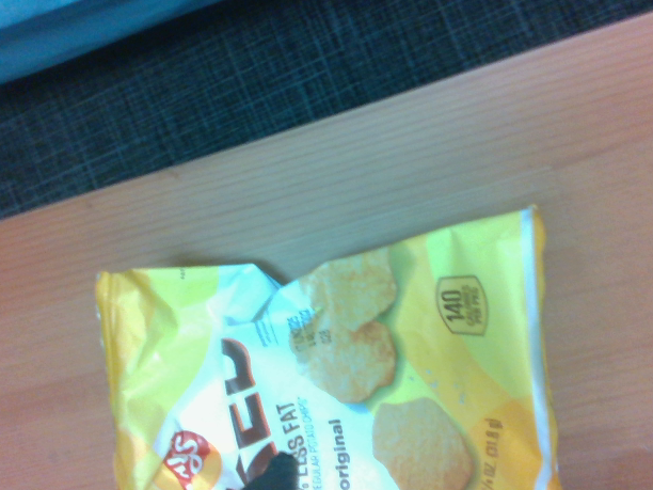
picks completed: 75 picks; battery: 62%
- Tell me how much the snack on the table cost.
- Can't tell from the photo.
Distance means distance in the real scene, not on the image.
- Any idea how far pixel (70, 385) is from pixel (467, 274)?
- 6.6 in
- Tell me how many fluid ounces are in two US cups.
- There are 16 US fluid ounces in two US cups.
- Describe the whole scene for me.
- A mostly yellow and white bag of baked potato chips lies sideways on a light wooden surface, with its lower part cut off by the photo's edge. Beyond the wood is a dark woven-looking surface, with something blue in the top left corner. A small dark shape pokes in at the bottom edge.
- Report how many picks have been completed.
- 75 picks have been completed.
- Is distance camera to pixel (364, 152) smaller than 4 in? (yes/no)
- No
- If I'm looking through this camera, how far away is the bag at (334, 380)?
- 8.9 in
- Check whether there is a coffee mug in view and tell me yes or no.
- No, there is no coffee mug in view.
